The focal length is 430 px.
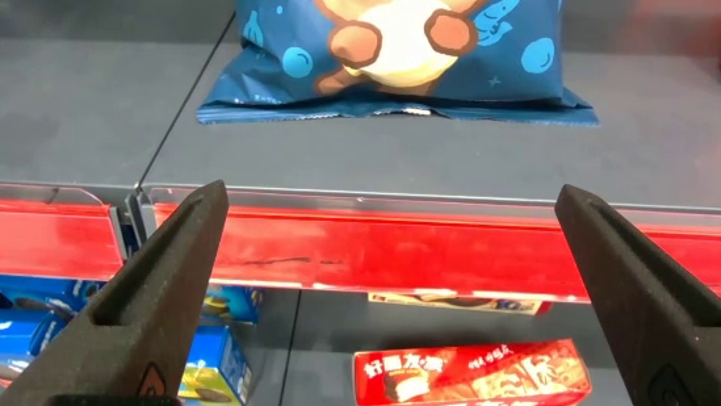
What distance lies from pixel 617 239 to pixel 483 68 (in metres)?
0.14

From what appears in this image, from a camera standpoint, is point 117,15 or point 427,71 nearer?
point 427,71

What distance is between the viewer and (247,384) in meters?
0.50

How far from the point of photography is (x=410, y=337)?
0.54 meters

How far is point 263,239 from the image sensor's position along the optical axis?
20.3 cm

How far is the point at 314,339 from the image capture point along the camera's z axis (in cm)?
54.0

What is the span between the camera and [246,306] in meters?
0.53

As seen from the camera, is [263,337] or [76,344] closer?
[76,344]

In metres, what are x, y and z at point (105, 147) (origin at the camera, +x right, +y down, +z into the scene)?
(-0.133, -0.029, 0.225)

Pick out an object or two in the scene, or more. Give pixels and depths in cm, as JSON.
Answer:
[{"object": "red rail", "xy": [380, 242], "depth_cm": 20.0}, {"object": "bear-printed bag", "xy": [393, 40], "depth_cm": 20.0}]

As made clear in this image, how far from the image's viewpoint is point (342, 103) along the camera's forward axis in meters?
0.24

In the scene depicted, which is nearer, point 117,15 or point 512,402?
point 117,15

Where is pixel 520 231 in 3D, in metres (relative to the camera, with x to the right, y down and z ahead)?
(0.072, 0.013, 0.193)

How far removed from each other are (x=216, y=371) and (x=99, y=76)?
290mm

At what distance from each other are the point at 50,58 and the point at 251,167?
7.45 inches

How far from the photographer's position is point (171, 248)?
93 mm

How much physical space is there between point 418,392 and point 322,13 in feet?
1.23

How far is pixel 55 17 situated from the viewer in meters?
0.33
